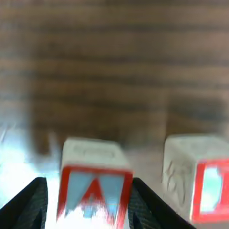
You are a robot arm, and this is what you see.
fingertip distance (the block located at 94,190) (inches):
0.5
